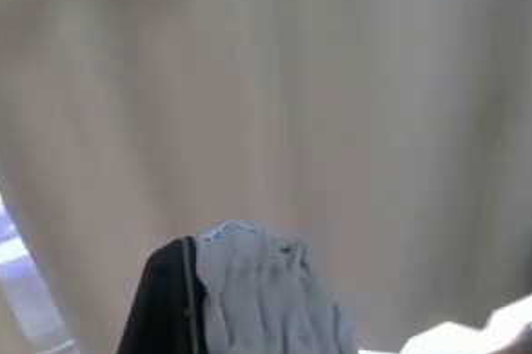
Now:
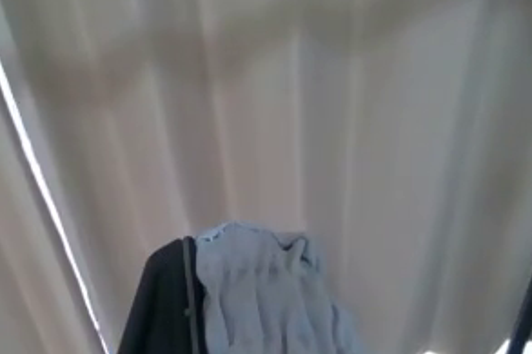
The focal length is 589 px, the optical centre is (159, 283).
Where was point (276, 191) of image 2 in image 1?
[241, 145]
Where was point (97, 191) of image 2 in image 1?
[27, 170]
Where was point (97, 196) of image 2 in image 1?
[28, 177]
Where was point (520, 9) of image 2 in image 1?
out of view
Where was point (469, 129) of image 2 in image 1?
[452, 42]
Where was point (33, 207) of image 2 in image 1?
out of view
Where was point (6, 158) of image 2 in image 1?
out of view
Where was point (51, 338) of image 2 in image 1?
out of view
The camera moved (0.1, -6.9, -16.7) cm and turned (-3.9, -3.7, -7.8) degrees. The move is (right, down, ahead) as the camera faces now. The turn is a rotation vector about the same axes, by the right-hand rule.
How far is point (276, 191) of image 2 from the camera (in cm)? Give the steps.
Match in image 1: (241, 145)
Lens distortion: small
With the camera's turn undone = (241, 145) rotated by (3.9, 3.7, 7.8) degrees = (303, 116)
Disparity in y = 116 − 191 = -75 px
Pixels from centre = 116 − 283 = -167 px
Depth = (focal length × move down − pixels from centre × move ahead) ÷ disparity = (589 × (-6.9) − (-167) × (-16.7)) ÷ (-75) = (-4064.1 − 2788.9) ÷ (-75) = -6853 ÷ (-75) = 91.4 cm
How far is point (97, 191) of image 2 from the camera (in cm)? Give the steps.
Match in image 1: (27, 170)
Lens distortion: small
With the camera's turn undone = (27, 170) rotated by (3.9, 3.7, 7.8) degrees = (84, 115)
Disparity in y = 115 − 191 = -76 px
Pixels from centre = 115 − 283 = -168 px
Depth = (focal length × move down − pixels from centre × move ahead) ÷ disparity = (589 × (-6.9) − (-168) × (-16.7)) ÷ (-76) = (-4064.1 − 2805.6) ÷ (-76) = -6869.7 ÷ (-76) = 90.4 cm
